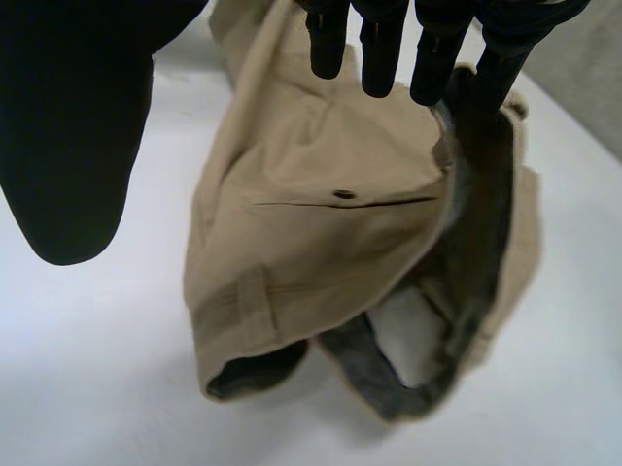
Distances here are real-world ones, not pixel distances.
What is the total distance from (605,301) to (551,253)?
7.2cm

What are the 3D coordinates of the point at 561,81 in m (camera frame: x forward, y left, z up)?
(0.691, -0.462, 0.272)

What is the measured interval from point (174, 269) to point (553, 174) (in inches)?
20.34

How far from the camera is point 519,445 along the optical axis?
27.7cm

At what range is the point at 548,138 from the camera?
1.948 ft

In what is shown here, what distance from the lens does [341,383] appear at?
267 millimetres

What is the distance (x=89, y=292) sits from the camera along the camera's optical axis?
0.25 metres

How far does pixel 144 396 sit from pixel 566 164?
619mm

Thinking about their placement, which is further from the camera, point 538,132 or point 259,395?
point 538,132

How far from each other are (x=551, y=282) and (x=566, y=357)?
0.08 m

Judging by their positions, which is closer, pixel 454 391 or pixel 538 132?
pixel 454 391

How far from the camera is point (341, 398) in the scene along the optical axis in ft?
0.85

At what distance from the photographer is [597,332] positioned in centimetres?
37.2

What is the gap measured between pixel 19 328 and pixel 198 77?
0.29m

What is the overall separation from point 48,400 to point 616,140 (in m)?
0.83

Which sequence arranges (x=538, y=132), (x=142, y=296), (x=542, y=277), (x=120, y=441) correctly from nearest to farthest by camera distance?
(x=120, y=441)
(x=142, y=296)
(x=542, y=277)
(x=538, y=132)

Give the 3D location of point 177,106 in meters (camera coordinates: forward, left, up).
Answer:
(0.373, 0.127, 0.121)

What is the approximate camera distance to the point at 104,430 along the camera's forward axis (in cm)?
21.2

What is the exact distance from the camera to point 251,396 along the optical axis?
0.783ft

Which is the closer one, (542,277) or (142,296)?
(142,296)

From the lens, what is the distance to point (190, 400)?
0.23 meters

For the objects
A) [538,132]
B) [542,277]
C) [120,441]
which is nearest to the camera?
[120,441]

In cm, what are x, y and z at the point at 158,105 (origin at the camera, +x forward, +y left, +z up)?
(36.6, 14.3, 12.0)
